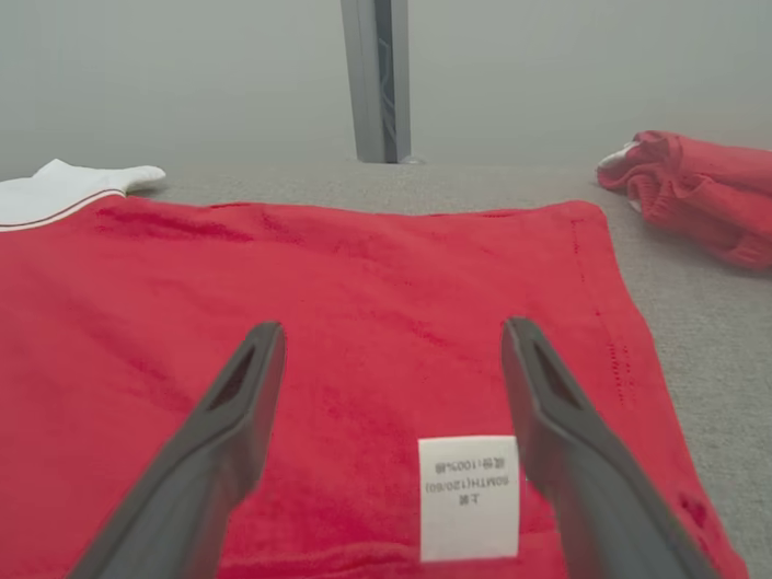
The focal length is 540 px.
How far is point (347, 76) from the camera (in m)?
0.63
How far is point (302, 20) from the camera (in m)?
0.60
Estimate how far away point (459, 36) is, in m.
0.59
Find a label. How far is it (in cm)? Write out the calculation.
Pixel: (469, 496)
Edge pixels: (468, 436), (471, 558)
Size in the image = sqrt((471 - 468)**2 + (558 - 436)**2) = 122 px
Actual size ~ 3.3 cm
Depth = focal length * actual size / size in the image = 540 * 3.3 / 122 = 14.6 cm
